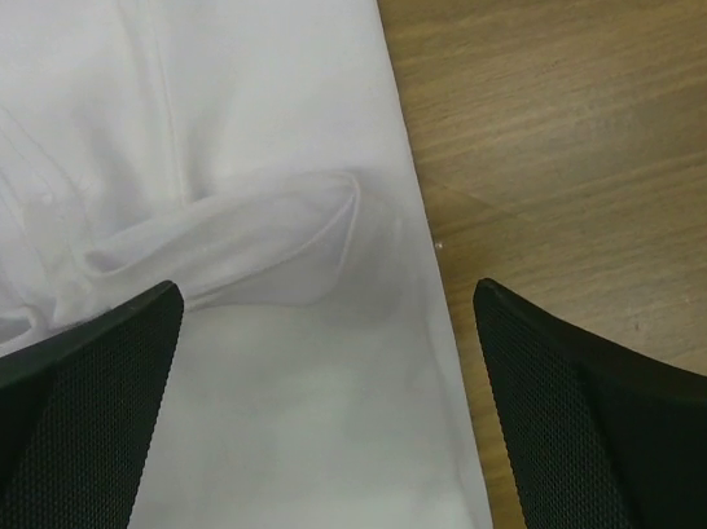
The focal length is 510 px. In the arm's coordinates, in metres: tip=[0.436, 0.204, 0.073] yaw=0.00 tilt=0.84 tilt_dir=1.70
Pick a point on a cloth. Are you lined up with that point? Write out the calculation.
Cloth: pixel (162, 93)
Where the gripper would land if it went straight down: (350, 269)
Error right in the picture ≈ -0.076 m
Error up in the picture ≈ 0.072 m
Picture right, in the arm's axes = (cos(yaw), sin(yaw)) = (cos(0.00), sin(0.00)) = (1.000, 0.000)
Picture up, in the arm's axes = (-sin(yaw), cos(yaw)) = (0.000, 1.000)
Move = error right * picture right + error up * picture up = -0.076 * (1.000, 0.000) + 0.072 * (0.000, 1.000) = (-0.076, 0.072) m
New position = tip + move = (0.436, 0.204) + (-0.076, 0.072) = (0.360, 0.276) m
Distance to move = sqrt((-0.076)^2 + 0.072^2) = 0.105 m
Lined up (within 0.02 m)? 0.105 >= 0.02, so no
